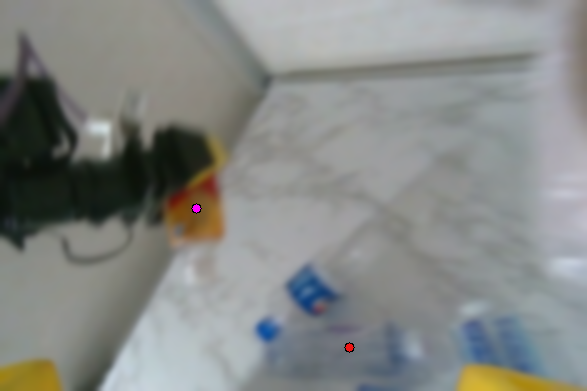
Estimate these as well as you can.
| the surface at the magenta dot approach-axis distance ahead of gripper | 12.0 inches |
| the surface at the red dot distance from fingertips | 14.3 inches |
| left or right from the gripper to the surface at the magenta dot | left |
